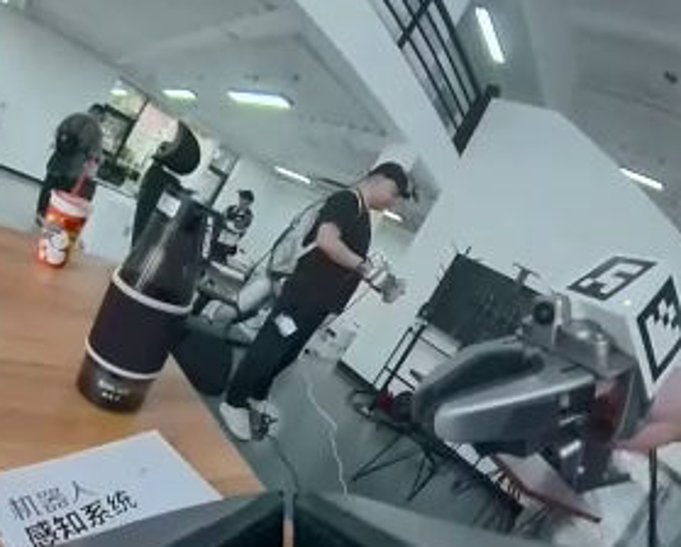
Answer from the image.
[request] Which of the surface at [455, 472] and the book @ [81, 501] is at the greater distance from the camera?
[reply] the surface at [455, 472]
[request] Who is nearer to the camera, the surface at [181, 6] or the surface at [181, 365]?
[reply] the surface at [181, 365]
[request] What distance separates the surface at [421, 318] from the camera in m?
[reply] 3.50 m
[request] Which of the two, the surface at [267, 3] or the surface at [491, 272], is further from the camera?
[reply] the surface at [491, 272]
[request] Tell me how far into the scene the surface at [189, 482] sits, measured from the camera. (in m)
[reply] 0.30 m
